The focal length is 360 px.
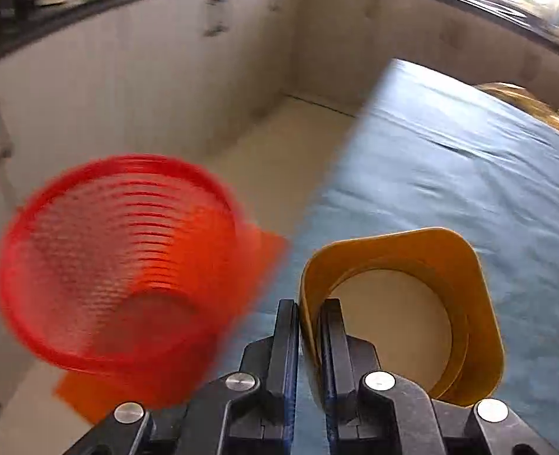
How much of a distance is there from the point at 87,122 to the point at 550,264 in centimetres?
89.6

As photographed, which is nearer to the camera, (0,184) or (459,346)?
(459,346)

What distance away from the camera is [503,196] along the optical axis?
1.175 ft

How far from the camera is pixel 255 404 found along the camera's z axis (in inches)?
3.00

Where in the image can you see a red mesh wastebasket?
(119,261)

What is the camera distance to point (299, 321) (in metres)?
0.111

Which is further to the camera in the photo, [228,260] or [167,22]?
[167,22]

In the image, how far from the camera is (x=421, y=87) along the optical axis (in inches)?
20.70

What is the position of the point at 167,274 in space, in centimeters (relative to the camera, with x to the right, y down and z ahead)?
(-12.6, 5.3, 39.1)

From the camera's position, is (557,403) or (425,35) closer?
(557,403)

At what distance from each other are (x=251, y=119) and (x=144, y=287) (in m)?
1.329

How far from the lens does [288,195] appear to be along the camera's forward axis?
1.370 m

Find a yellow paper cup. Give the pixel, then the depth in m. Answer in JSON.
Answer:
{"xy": [407, 308], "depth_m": 0.135}

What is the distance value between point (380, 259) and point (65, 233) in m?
0.302

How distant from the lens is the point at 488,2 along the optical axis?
135.3 centimetres

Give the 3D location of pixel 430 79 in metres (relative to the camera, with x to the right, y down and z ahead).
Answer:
(0.264, -0.262, 0.562)

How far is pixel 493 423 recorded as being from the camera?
0.185 ft

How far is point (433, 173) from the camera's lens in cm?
36.5

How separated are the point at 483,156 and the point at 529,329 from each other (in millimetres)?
254

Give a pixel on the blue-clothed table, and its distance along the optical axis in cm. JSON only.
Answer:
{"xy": [460, 178], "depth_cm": 36.7}
